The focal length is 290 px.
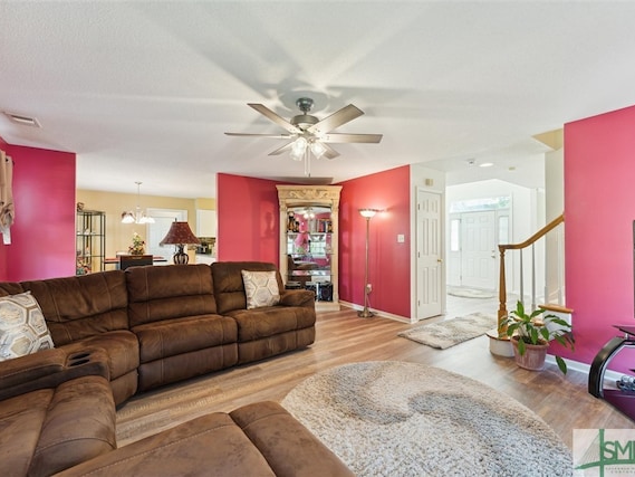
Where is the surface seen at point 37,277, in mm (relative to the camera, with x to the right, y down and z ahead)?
(-3436, 484, 3742)

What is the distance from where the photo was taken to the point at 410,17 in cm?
146

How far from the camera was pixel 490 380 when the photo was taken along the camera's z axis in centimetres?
250

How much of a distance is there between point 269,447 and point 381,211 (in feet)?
13.5

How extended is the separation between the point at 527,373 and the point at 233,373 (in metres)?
2.74

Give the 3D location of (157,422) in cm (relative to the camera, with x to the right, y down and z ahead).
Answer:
(-109, 126, 204)

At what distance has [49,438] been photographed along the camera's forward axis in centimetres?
116

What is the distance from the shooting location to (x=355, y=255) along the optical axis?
5320 millimetres

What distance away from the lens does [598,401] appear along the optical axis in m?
2.12

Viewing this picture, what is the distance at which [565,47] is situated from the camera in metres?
1.63

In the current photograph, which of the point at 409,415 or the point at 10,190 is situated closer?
the point at 409,415

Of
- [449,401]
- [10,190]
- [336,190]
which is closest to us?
[449,401]

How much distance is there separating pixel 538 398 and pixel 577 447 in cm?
53

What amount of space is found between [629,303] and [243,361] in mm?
3473

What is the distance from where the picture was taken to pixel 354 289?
535 cm

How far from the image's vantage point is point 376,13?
57.1 inches

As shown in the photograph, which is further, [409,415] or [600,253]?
[600,253]

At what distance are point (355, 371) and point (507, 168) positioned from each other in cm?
391

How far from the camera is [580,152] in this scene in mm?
2624

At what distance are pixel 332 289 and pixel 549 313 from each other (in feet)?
10.7

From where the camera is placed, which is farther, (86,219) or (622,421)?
(86,219)

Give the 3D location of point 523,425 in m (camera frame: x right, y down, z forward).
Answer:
(1.36, 1.23, 1.85)

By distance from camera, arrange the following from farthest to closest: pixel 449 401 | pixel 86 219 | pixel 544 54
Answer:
pixel 86 219 > pixel 449 401 > pixel 544 54
